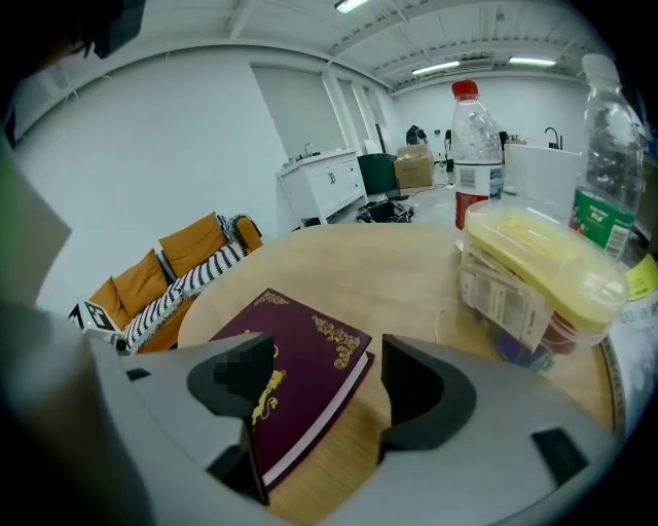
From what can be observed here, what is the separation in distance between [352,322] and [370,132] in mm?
4100

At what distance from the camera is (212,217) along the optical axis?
1.144 m

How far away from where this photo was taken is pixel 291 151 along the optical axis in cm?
177.5

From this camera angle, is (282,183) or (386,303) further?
(282,183)

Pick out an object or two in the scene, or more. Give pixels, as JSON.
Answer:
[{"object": "book", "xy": [297, 359]}, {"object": "yellow-lidded box", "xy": [539, 262]}]

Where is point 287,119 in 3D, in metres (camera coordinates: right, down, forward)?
(-0.538, -1.895, 1.627)

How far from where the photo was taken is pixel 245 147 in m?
1.312

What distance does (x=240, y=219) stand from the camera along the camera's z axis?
91.3cm

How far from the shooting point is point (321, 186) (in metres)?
1.539

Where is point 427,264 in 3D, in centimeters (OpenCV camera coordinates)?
(14.2, 0.6, 19.9)

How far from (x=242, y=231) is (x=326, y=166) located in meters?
1.156

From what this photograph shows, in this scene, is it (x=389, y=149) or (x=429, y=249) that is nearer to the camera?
(x=429, y=249)

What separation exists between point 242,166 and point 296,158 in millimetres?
612

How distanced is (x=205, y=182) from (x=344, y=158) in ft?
5.082

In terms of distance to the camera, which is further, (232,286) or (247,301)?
(232,286)

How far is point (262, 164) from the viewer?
1.475 m

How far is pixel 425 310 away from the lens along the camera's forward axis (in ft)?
0.477

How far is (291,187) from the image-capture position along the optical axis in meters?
1.607
